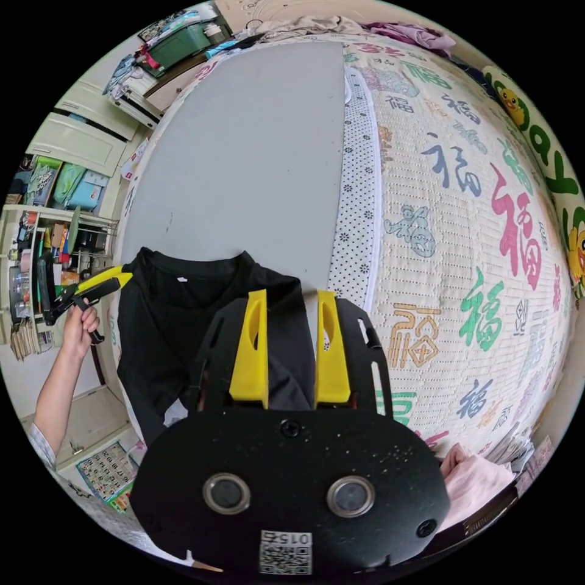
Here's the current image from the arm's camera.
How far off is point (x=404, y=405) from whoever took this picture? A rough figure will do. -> 17 centimeters
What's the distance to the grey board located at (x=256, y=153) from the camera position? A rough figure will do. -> 18 centimeters
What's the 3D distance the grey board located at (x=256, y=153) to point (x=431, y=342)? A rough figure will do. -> 33 centimeters
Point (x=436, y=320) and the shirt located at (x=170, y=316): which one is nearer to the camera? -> point (x=436, y=320)
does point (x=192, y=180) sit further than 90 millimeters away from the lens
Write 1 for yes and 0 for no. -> 1
